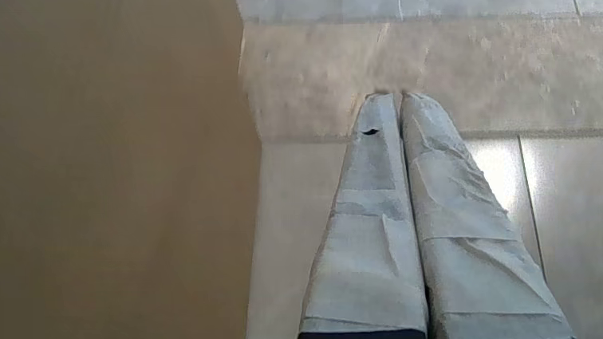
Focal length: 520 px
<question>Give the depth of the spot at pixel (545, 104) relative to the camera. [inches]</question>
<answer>31.9 in</answer>
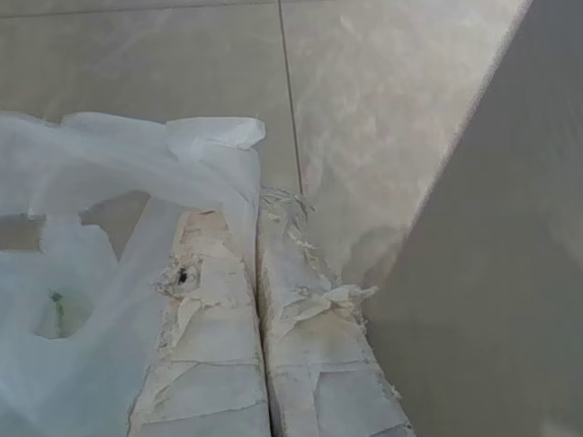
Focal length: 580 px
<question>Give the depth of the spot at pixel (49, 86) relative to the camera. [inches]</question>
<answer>36.0 in</answer>
